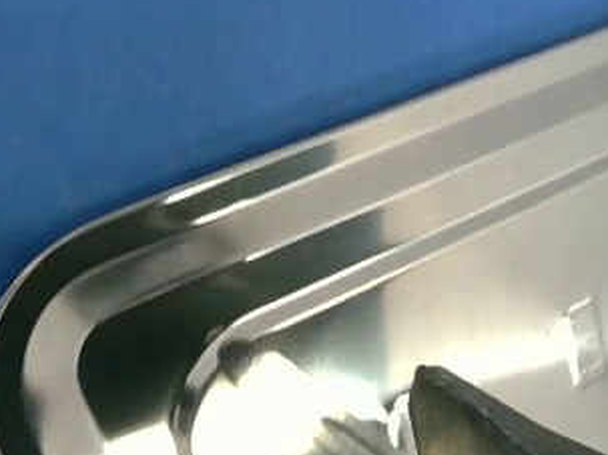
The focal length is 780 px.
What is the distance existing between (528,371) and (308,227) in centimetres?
8.0

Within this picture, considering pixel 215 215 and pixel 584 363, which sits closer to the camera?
pixel 215 215

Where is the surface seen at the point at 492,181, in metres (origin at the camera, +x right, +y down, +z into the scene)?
(0.046, -0.011, 0.199)

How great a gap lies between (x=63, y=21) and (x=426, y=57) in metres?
0.084

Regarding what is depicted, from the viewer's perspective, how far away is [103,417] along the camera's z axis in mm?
156

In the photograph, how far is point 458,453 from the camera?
12.3 cm

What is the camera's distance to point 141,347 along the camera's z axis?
0.158m

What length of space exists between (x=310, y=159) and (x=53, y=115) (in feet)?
0.183

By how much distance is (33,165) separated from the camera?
14.4cm

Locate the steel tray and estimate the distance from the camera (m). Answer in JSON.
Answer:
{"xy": [478, 265], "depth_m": 0.200}

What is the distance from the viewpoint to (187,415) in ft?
0.544

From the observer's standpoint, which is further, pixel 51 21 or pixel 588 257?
pixel 588 257

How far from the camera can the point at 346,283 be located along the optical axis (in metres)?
0.182

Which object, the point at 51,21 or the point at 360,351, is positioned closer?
the point at 51,21

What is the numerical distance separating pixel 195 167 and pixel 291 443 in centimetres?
6.8

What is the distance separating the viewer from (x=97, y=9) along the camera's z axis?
0.147 m

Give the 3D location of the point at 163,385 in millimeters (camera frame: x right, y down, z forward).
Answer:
(-30, 33, 162)

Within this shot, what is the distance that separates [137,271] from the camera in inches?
6.14
